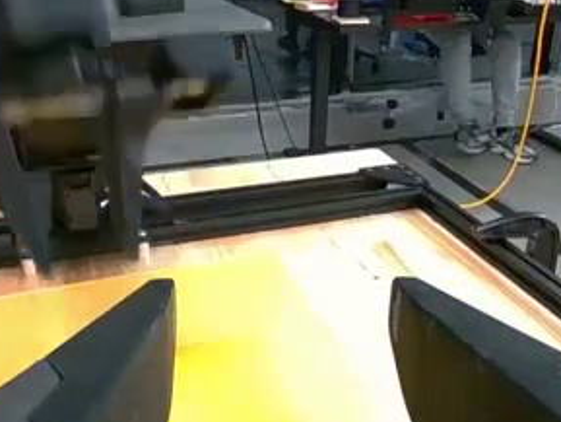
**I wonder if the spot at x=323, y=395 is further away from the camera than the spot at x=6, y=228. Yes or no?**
No

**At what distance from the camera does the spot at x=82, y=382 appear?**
Approximately 6.8 cm

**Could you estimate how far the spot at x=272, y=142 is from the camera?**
Approximately 321.8 cm

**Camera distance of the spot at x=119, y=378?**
Approximately 7.0 cm

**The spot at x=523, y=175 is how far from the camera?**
Approximately 305.8 cm

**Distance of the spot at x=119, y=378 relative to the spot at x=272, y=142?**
Approximately 316.9 cm

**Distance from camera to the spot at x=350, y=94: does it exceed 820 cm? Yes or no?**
No

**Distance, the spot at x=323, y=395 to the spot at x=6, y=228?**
Approximately 35.0 cm

